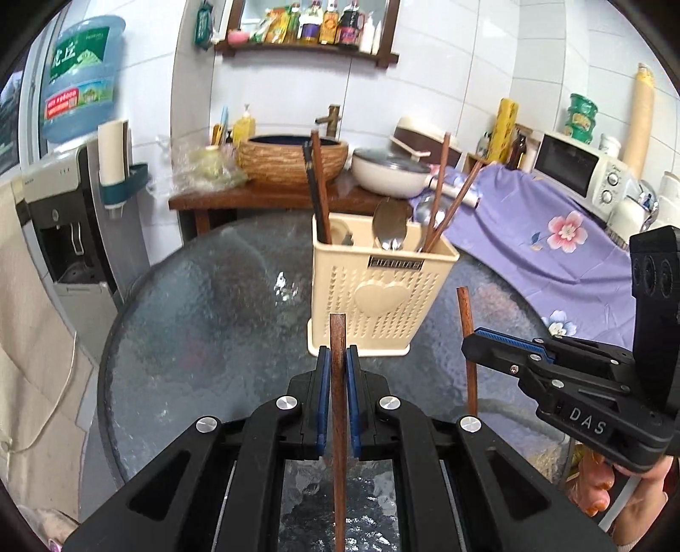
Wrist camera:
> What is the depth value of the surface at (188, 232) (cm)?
83.4 cm
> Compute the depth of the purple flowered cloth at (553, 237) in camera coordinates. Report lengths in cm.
67.0 cm
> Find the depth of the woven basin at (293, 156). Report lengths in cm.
68.5 cm
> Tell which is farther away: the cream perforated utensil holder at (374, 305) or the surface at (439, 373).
The surface at (439, 373)
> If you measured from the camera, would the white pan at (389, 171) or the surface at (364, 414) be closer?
The surface at (364, 414)
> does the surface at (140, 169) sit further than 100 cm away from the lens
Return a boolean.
False
